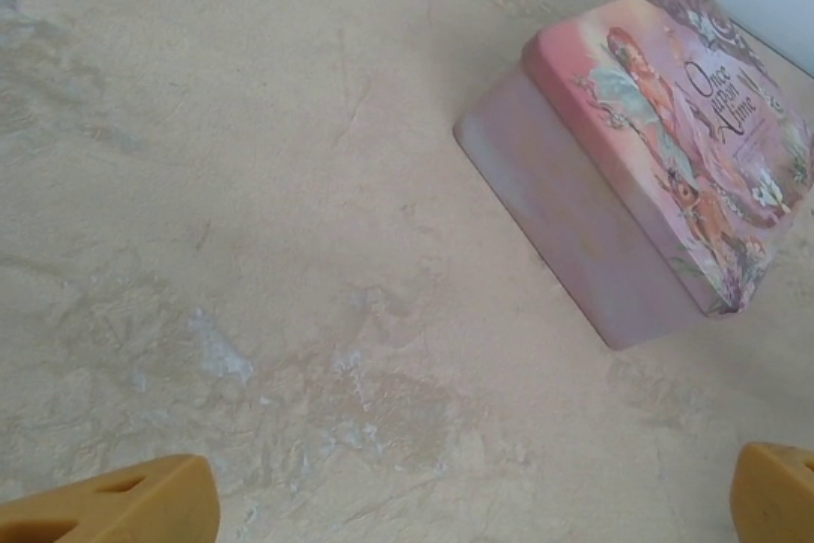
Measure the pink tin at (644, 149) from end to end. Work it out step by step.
Actual size ≈ 17.5 cm
Edges: (553, 26), (751, 294)
Size in the image = √((751 − 553)² + (294 − 26)²) = 333 px
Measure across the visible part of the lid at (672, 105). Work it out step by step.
Actual size ≈ 17.5 cm
Edges: (601, 8), (776, 247)
Size in the image = √((776 − 601)² + (247 − 8)²) = 296 px
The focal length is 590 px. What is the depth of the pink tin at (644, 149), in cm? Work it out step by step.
Depth = focal length × actual size ÷ size in the image = 590 × 17.5 ÷ 333 = 31.0 cm
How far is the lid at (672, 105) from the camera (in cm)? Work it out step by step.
Depth = focal length × actual size ÷ size in the image = 590 × 17.5 ÷ 296 = 34.9 cm
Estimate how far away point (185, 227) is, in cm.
24.4
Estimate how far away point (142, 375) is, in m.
0.21
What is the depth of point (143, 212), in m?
0.24
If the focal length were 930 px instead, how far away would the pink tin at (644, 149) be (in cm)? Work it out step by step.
Depth = focal length × actual size ÷ size in the image = 930 × 17.5 ÷ 333 = 48.9 cm
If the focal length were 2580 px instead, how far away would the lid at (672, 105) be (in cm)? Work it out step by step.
Depth = focal length × actual size ÷ size in the image = 2580 × 17.5 ÷ 296 = 152.5 cm
